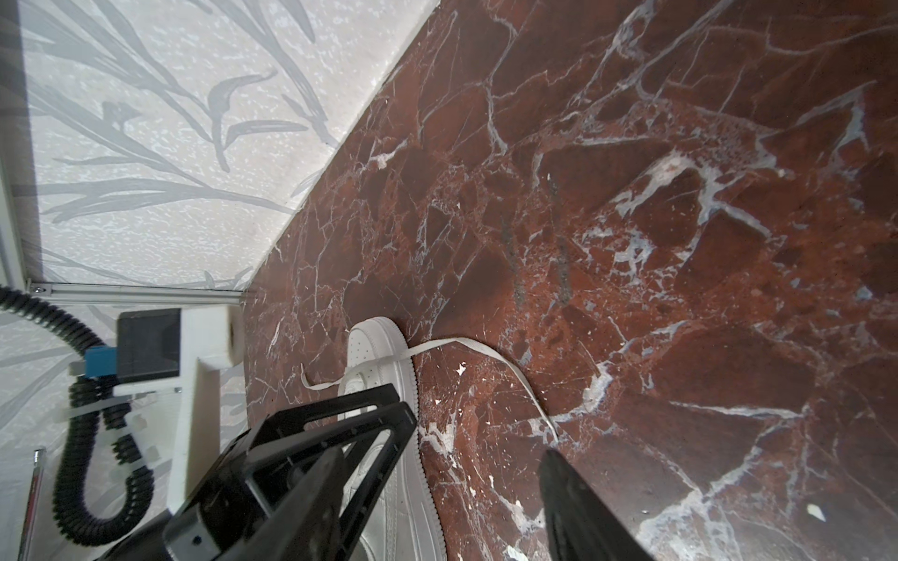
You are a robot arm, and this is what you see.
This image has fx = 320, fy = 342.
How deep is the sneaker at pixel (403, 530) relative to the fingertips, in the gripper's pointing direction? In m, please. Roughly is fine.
0.11
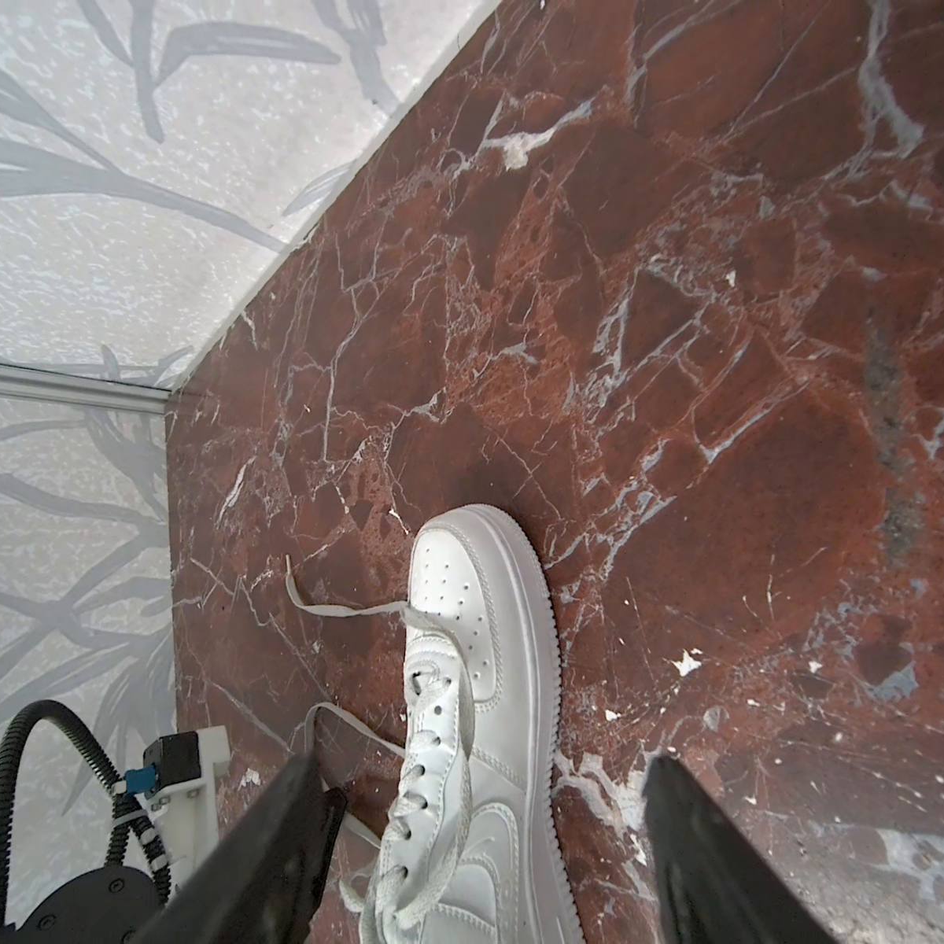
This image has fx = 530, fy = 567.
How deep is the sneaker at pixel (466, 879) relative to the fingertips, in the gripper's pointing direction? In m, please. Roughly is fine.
0.07
